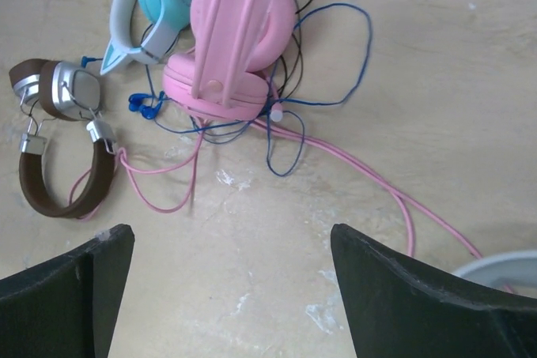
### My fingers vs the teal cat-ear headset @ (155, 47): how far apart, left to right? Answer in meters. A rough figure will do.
0.09 meters left, more or less.

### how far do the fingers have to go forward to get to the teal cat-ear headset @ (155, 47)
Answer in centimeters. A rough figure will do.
Something like 31 centimeters.

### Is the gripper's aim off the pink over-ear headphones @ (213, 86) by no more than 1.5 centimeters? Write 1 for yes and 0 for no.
0

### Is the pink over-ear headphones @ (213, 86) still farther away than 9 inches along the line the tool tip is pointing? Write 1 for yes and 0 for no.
0

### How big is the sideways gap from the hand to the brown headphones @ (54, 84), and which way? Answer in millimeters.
About 217 millimeters left.

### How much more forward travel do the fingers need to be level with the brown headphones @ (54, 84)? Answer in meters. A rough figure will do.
Estimated 0.28 meters.

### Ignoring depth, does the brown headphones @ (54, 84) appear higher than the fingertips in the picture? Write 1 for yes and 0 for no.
1.

